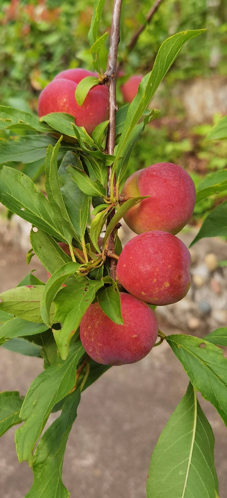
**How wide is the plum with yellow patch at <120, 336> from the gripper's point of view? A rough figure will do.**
Roughly 5 centimeters.

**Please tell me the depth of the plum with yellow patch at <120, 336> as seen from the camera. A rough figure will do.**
Roughly 33 centimeters.

